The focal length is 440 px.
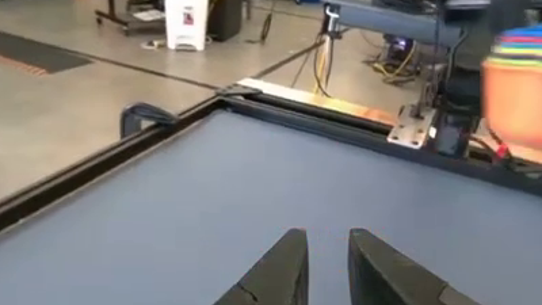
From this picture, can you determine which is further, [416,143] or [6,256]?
[416,143]

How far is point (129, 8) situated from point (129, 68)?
166.1 centimetres

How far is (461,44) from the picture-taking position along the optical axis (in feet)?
1.829

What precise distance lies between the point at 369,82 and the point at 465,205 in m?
3.390

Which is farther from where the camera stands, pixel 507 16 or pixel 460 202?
pixel 460 202

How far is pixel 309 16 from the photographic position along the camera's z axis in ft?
17.878

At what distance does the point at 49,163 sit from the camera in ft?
6.986

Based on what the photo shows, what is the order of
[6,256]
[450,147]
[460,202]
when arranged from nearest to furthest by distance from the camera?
[6,256], [460,202], [450,147]

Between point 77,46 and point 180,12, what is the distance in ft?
3.038

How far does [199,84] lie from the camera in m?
3.296

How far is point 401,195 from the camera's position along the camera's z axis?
543mm

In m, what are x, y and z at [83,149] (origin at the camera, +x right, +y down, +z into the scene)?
(-0.956, -0.011, 2.280)

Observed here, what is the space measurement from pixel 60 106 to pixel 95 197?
252.4 centimetres

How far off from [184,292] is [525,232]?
0.388 m

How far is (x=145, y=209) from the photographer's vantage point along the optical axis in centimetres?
47.0

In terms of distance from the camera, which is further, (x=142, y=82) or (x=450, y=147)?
(x=142, y=82)

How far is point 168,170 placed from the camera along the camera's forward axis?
547 mm

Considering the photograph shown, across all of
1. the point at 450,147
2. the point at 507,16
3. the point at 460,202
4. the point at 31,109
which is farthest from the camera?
the point at 31,109

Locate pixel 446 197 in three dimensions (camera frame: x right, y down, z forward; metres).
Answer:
(0.225, 0.057, 0.549)

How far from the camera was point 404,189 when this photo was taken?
1.829ft

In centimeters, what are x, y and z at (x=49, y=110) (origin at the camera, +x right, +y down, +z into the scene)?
(-131.1, -24.6, 266.0)

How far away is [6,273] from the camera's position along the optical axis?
372 millimetres

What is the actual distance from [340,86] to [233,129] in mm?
3052
